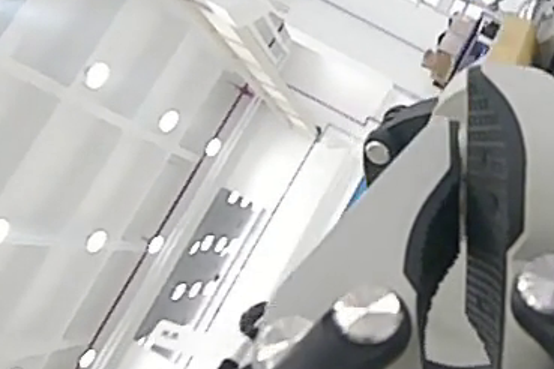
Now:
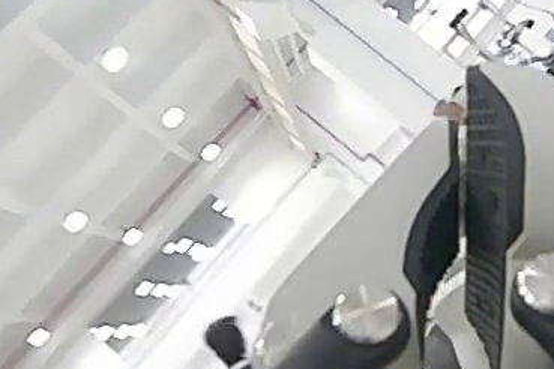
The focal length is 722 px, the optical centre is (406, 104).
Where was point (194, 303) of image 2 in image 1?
[229, 296]
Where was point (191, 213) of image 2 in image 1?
[207, 211]
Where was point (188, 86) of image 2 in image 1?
[176, 87]
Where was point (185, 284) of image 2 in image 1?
[217, 279]
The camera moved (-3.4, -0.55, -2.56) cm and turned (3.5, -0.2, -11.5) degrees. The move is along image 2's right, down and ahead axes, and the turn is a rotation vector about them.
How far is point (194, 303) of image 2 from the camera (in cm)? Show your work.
Match in image 1: (229, 296)
Lens distortion: small
Corrected for the turn = (229, 296) rotated by (-3.5, 0.2, 11.5) degrees = (189, 304)
Disparity in x = 189 - 194 = -5 px, too small to triangulate
Depth by eye ≈ 561.1 cm
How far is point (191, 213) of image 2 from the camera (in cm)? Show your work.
Match in image 1: (207, 211)
Lens distortion: small
Corrected for the turn = (207, 211) rotated by (-3.5, 0.2, 11.5) degrees = (186, 214)
Disparity in x = 186 - 191 = -5 px, too small to triangulate
Depth by eye ≈ 581.3 cm
